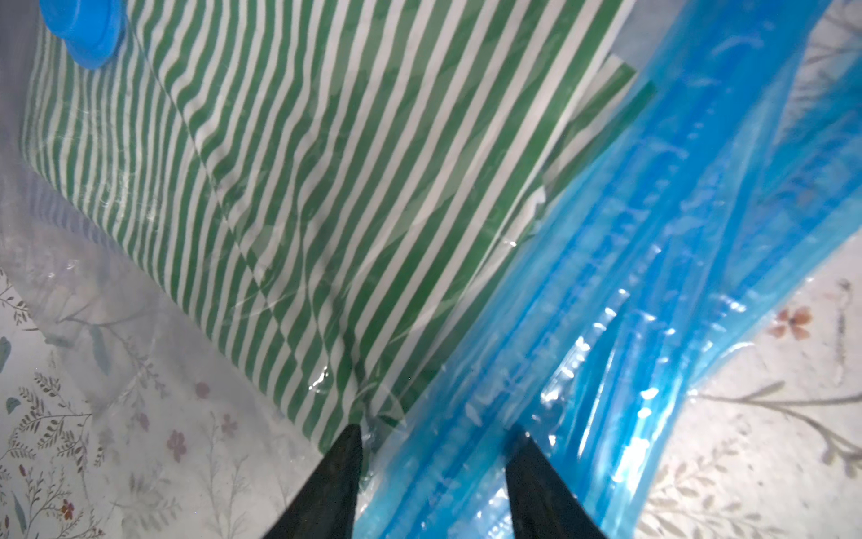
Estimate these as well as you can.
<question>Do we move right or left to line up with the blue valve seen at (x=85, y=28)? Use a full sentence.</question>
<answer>For alignment with the blue valve seen at (x=85, y=28), the direction of travel is left.</answer>
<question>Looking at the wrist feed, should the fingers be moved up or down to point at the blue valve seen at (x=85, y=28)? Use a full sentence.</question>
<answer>For pointing at the blue valve seen at (x=85, y=28), the required shift in the wrist image is up.</answer>
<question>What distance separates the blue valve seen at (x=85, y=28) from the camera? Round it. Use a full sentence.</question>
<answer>The range from the camera to the blue valve seen at (x=85, y=28) is 13 centimetres.</answer>
